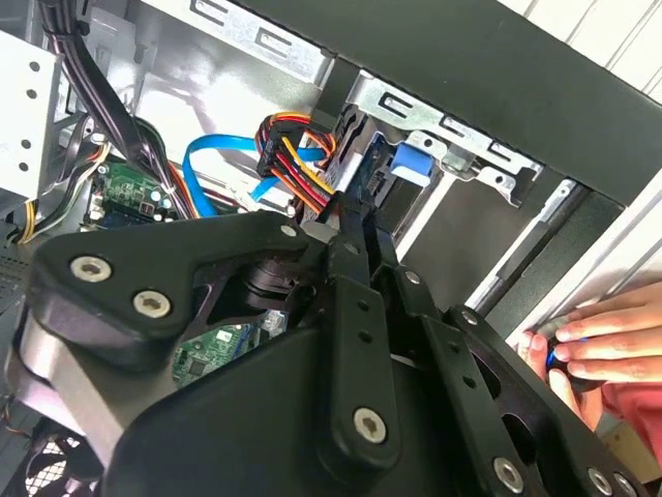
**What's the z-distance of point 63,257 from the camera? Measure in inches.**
About 2.7 in.

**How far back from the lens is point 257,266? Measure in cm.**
10.6 cm or so.

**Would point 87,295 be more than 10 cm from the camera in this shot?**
no

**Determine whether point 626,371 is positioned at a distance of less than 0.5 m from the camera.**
yes

